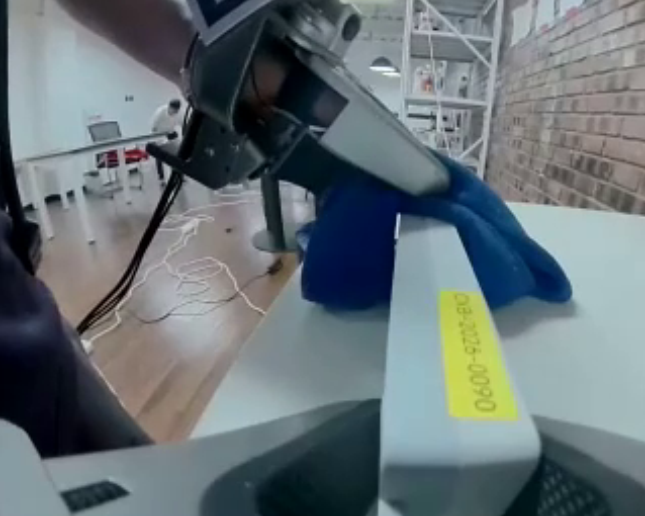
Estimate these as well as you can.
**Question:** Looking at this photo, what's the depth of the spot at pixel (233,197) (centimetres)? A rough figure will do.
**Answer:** 326 cm from the camera.

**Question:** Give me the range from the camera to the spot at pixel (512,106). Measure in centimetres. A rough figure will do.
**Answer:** 129 cm, roughly.

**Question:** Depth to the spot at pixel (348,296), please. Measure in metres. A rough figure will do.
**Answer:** 0.18 m.

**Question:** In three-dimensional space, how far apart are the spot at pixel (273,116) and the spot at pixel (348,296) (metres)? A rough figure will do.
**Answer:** 0.11 m or so.

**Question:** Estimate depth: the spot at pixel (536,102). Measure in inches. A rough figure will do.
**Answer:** Maybe 39 in.

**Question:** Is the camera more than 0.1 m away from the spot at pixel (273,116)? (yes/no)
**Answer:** Yes.

